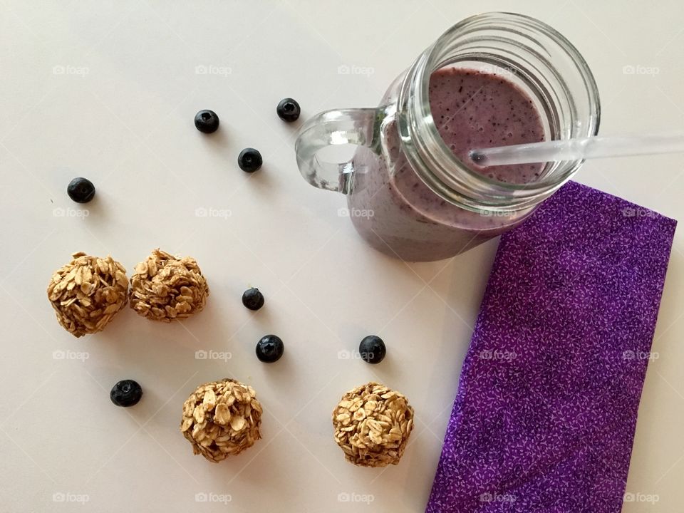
Taking depth into account, what's the distance between the oat energy ball seen at 372,425 and the jar rim seen at 442,154? (Unit: centimetres) Leave out the unit.
12.8

How far into the scene is the jar rim seen at 442,154, counting from the camera? (Unit: centimetres) Leave out the unit.
31.7

What's the depth to the oat energy ball seen at 372,425? (Unit: centimetres) Leave out the unit.
38.5

Please tell me the depth of the glass mason jar seen at 425,167 as seen from the camera. (Unit: centimetres) Leave out the unit.
32.6

Work out how far the blueberry smoothie seen at 462,130 is from the camera's viewpoint. (Unit: centimetres) Leave out the unit.
34.8

How far into the scene is the point at 305,415, counting from the camera? (Unit: centimetres) Leave out the unit.
41.7

